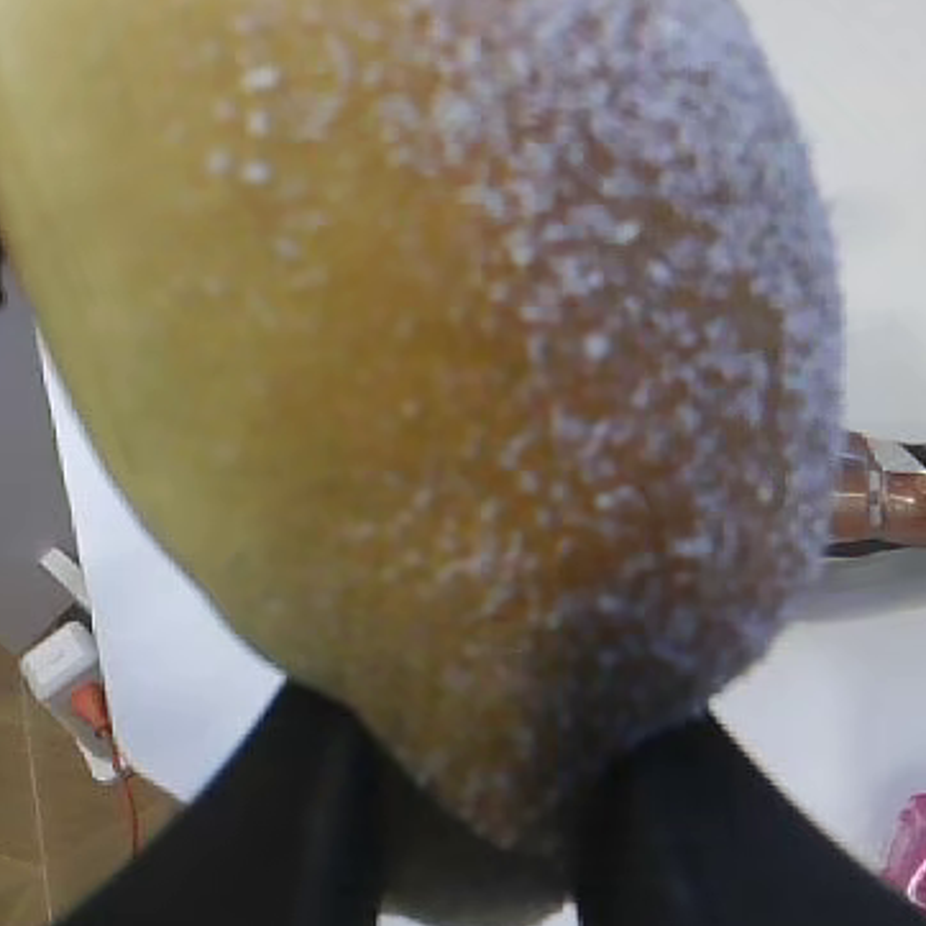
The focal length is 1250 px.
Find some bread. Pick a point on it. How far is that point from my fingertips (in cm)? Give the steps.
Where the fingertips would meet: at (472, 645), depth ≈ 12.1 cm
Bread: at (397, 175), depth ≈ 7.6 cm
Ahead = object depth − fingertip depth = 7.6 − 12.1 = -4.5 cm
Right of the fingertips ≈ -0.4 cm
Down from the fingertips ≈ -3.8 cm
Straight-line distance = √(ahead² + right² + down²) = √((-4.5)² + (-0.4)² + (-3.8)²) = 5.9 cm
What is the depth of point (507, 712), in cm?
8.8
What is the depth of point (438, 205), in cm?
7.6
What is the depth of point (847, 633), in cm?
43.5
